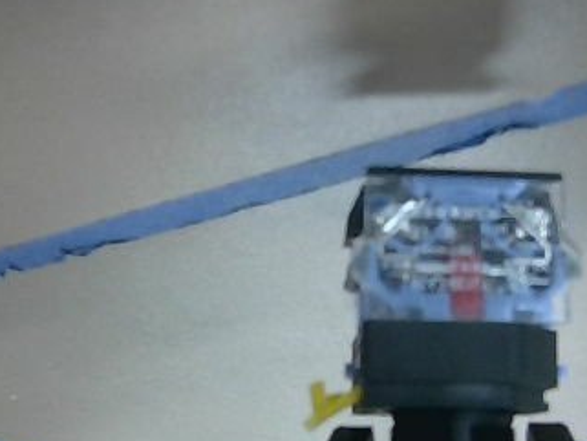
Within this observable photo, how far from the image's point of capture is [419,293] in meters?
0.143

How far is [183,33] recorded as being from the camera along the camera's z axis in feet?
0.501

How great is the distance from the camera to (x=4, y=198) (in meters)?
0.192

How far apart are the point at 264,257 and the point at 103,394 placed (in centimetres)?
9.9

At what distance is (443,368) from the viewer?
14.0 cm

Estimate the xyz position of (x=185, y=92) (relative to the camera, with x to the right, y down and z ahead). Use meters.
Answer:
(-0.020, -0.024, 0.165)

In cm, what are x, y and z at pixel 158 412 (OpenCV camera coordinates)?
(-4.6, 6.6, 29.9)

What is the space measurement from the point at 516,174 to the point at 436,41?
1.12 inches

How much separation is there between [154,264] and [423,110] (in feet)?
0.273

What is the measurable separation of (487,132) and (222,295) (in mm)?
90

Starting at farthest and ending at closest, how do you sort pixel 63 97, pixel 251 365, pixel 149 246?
pixel 251 365 > pixel 149 246 > pixel 63 97

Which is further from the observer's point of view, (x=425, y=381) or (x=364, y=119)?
(x=364, y=119)

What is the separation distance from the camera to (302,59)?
6.22 inches

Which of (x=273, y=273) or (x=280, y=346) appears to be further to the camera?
(x=280, y=346)

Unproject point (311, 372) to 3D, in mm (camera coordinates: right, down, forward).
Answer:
(6, 49, 277)

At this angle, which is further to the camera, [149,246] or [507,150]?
[149,246]

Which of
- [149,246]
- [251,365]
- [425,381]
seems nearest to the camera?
[425,381]

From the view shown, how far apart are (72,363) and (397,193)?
152 millimetres

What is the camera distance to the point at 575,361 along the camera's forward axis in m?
0.279

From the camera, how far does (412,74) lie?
0.162 meters

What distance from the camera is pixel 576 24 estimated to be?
151 mm

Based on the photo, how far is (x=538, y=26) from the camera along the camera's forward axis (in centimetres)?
15.2

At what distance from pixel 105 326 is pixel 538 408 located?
137 mm
